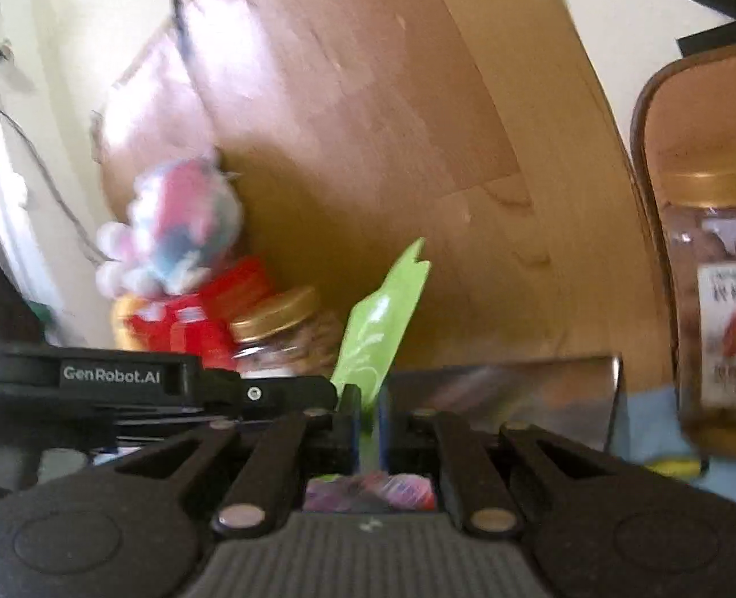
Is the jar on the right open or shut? Shut, with its lid on
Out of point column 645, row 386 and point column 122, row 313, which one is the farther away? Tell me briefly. Looks like point column 122, row 313.
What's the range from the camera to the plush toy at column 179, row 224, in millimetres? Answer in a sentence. It's roughly 413 mm from the lens.
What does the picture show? A gripper holds a bright green piece in front of a curved wooden panel, with lidded jars, a plush toy and red items around it.
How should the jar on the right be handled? Grip it firmly around its body and keep it upright, rather than lifting it by the lid.
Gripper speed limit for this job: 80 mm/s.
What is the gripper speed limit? 80 mm/s
